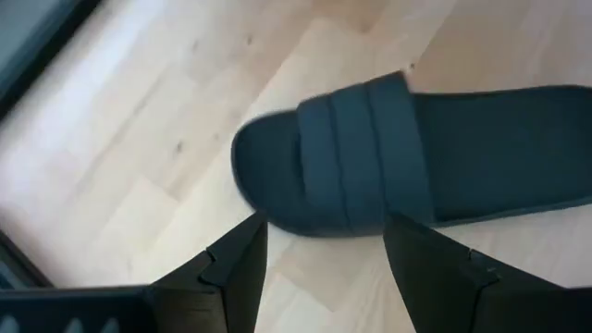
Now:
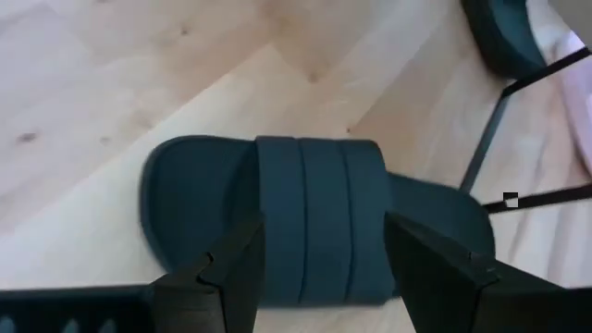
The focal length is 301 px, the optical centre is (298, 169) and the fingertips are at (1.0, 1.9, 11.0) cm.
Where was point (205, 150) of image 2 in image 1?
[268, 126]
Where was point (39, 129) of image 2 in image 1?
[181, 139]
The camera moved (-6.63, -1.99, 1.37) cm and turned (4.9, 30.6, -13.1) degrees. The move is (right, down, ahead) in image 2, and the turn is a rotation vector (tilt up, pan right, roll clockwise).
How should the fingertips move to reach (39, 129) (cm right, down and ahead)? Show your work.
Match in image 1: (181, 139)
Lens distortion: small
Corrected for the turn = (181, 139) rotated by (-4.9, -30.6, 13.1) degrees = (-65, 95)
Shift in x = -65 − 39 = -104 px
Pixels from centre = -65 − 298 = -363 px
Depth = (focal length × move right − pixels from centre × move ahead) ÷ shift = (301 × (-6.63) − (-363) × 1.37) ÷ (-104) = (-1995.63 − (-497.31)) ÷ (-104) = -1498.32 ÷ (-104) = 14.4 cm
Right of the camera ≈ -12.6 cm
Down from the camera ≈ -2.0 cm
From the fingertips = (right, down, depth) − fingertips = (-12.6, -2.0, 14.4) − (1.0, 1.9, 11.0) = (-13.6, -3.9, 3.4) cm
Between the fingers? no
